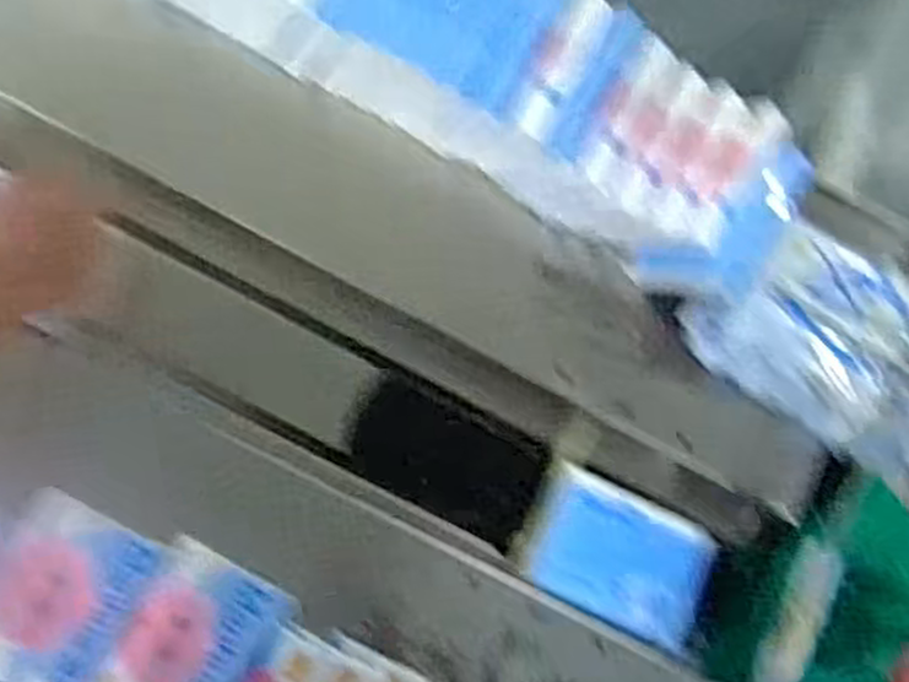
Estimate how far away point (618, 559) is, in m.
0.67
